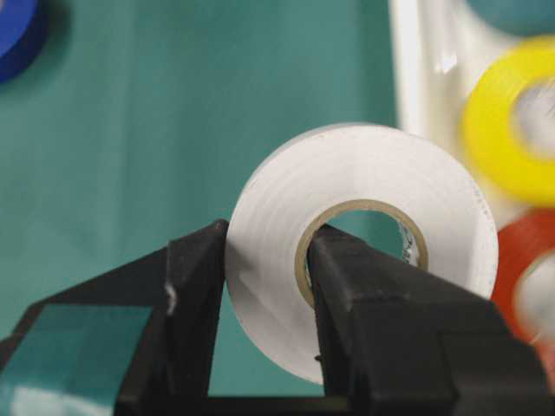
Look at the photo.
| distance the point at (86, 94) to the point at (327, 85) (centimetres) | 12.7 |
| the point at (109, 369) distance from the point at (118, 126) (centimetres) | 23.3 |
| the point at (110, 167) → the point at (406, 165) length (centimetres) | 19.7 |
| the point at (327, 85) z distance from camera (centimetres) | 29.0 |
